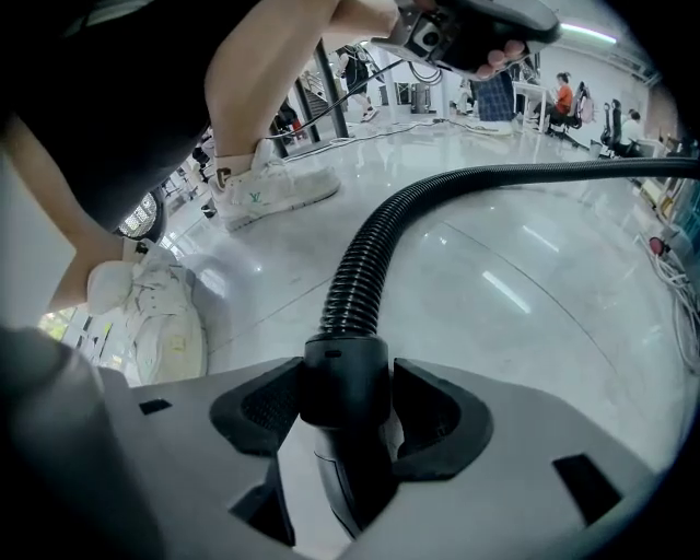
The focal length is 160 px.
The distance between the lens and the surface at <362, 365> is 0.095 meters.
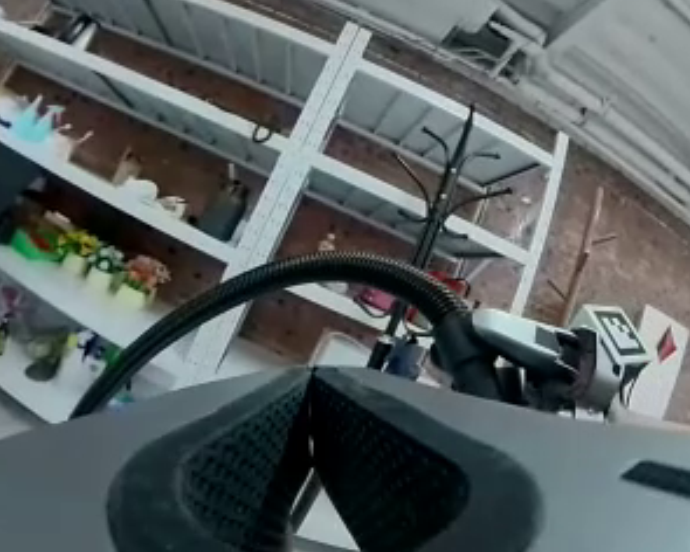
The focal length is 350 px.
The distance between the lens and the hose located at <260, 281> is 0.304 meters.
